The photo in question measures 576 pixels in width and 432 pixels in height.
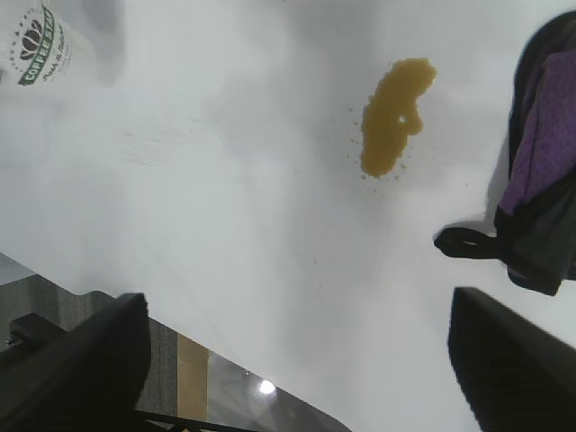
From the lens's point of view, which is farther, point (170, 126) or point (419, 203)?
point (170, 126)

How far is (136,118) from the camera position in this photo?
0.411m

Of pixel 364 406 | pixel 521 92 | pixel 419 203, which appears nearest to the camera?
pixel 521 92

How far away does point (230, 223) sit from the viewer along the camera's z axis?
1.236ft

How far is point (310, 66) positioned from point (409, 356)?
0.688ft

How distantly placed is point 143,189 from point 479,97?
29.2 centimetres

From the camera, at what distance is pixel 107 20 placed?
40.8cm

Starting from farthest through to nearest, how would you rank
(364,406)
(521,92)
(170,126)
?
1. (170,126)
2. (364,406)
3. (521,92)

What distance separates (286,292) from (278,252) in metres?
0.033

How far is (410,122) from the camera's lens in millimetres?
287

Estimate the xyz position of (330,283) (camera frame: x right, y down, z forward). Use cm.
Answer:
(2.9, 5.7, 33.8)

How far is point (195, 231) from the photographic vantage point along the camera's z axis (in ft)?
1.307

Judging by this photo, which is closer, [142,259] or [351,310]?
[351,310]

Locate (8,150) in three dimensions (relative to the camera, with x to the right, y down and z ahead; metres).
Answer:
(-0.318, -0.061, 0.523)

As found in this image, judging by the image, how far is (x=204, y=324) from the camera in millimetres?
414

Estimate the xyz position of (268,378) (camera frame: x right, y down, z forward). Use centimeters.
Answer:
(-1.9, 14.5, 38.6)

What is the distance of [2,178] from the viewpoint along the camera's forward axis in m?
0.540

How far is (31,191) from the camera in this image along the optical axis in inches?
20.22

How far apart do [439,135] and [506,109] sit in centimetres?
3.8

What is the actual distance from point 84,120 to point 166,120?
10.8cm

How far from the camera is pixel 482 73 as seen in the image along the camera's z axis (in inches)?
10.28

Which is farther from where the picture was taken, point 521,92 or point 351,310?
point 351,310

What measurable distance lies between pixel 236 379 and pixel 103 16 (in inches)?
13.75
